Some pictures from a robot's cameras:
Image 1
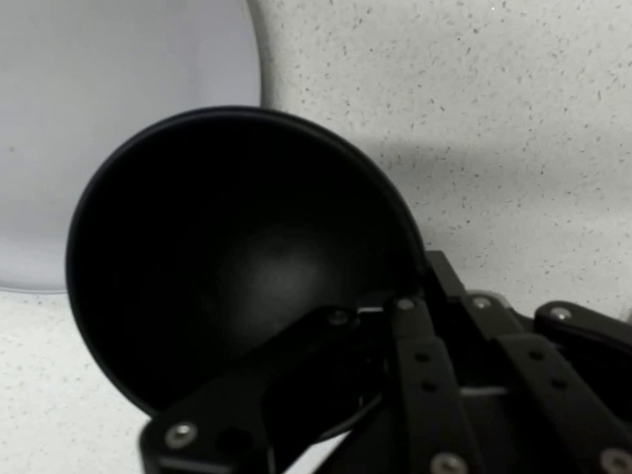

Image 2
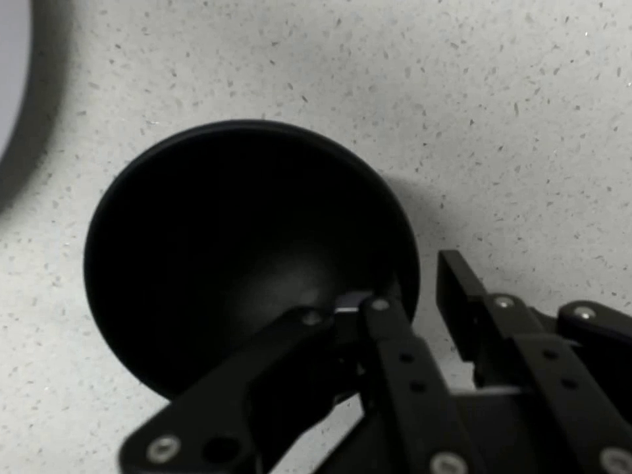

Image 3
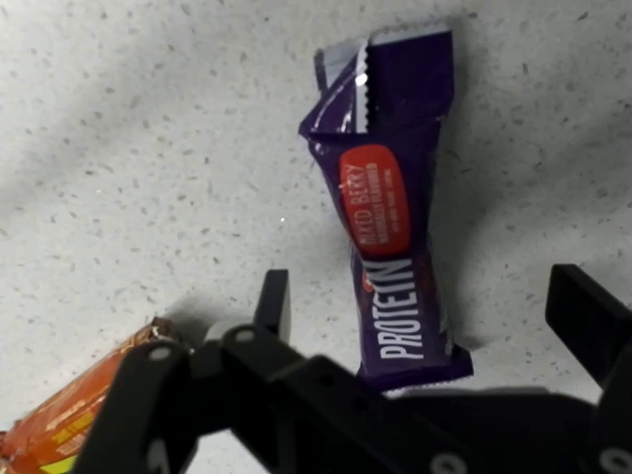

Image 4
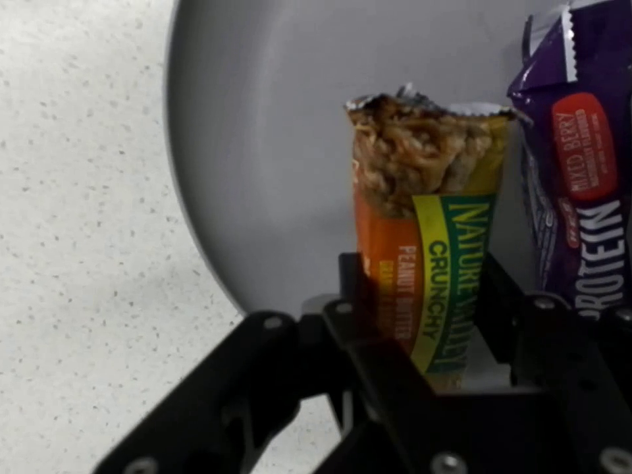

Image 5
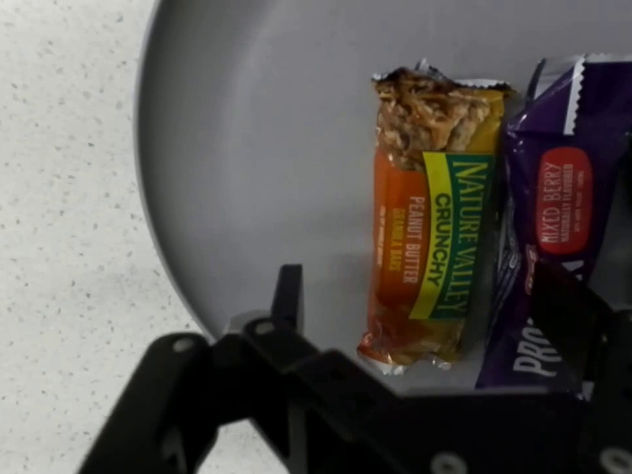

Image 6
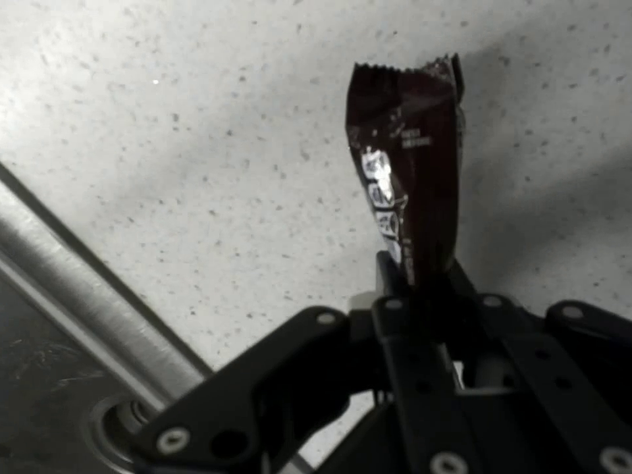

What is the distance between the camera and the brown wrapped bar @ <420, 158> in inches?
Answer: Depth: 4.9 inches.
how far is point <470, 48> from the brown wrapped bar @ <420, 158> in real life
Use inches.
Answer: Estimated: 2.7 inches.
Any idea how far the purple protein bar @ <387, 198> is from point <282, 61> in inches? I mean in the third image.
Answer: It's about 2.2 inches.
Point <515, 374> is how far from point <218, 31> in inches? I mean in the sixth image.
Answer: Close to 5.9 inches.
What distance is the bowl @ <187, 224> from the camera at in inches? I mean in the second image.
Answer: About 7.5 inches.
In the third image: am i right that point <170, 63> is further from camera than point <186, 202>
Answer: No
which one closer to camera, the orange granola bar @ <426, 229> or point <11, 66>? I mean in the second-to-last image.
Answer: Pretty sure it's the orange granola bar @ <426, 229>.
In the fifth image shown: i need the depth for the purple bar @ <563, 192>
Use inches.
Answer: It's roughly 6.3 inches from the lens.
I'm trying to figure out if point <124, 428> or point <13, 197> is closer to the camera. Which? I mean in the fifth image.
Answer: That would be point <124, 428>.
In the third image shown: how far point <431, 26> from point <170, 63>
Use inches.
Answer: Close to 3.2 inches.
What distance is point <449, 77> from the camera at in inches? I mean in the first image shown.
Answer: About 11.1 inches from the camera.
